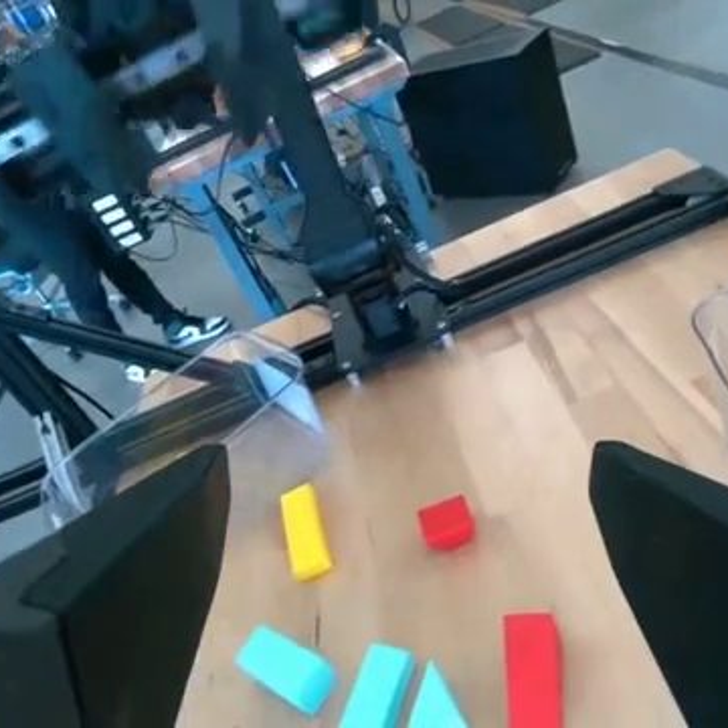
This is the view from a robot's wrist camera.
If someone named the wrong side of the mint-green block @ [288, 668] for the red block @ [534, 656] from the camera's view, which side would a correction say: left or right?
right
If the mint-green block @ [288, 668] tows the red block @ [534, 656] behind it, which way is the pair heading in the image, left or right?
left
